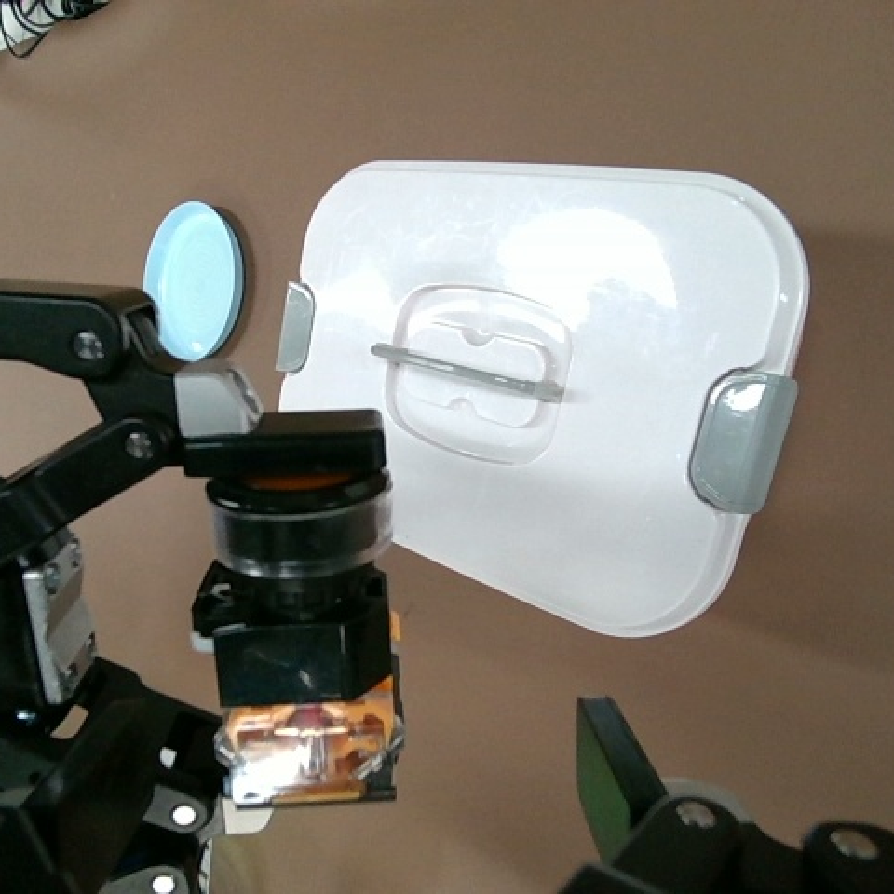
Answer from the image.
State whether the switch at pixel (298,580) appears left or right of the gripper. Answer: left
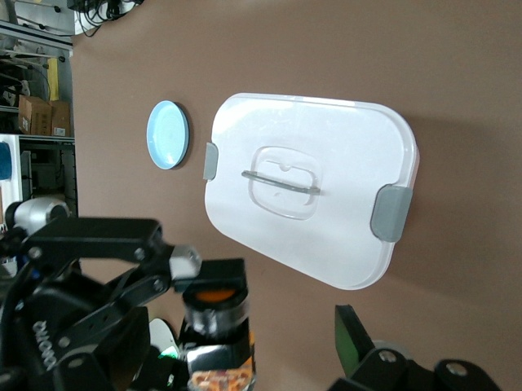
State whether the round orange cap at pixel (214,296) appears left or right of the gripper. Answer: left
